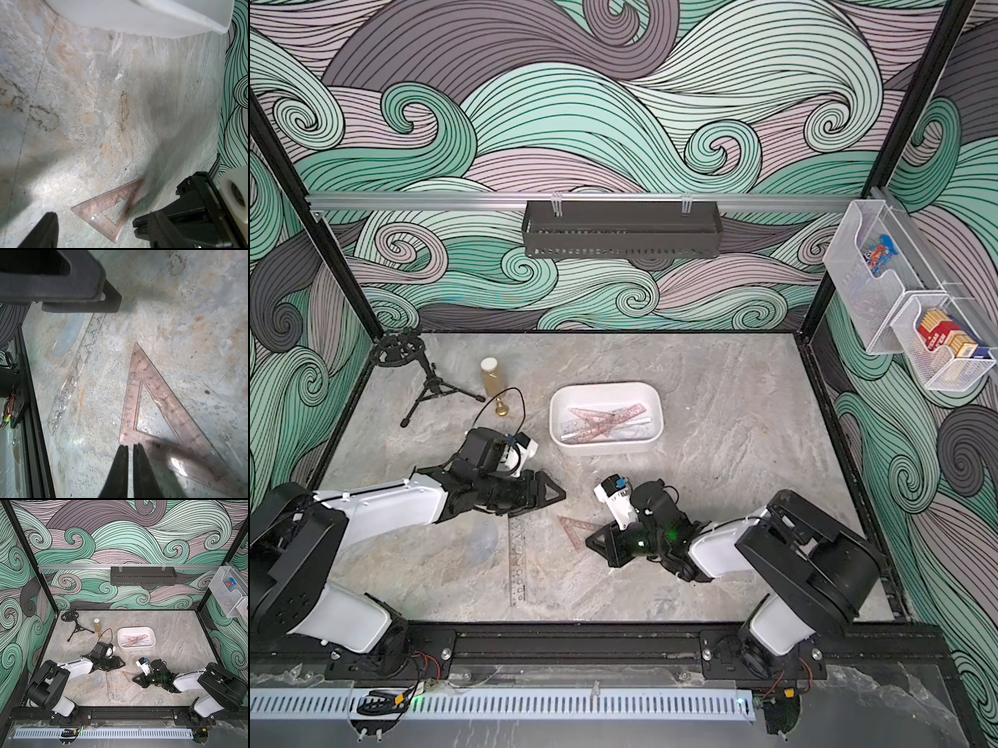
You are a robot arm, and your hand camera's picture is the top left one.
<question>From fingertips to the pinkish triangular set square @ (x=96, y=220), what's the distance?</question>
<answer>6.8 cm.</answer>
